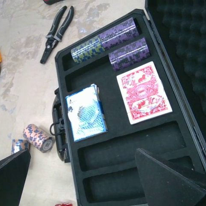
Edge to edge, the red deck at <143, 92> spans six centimetres.
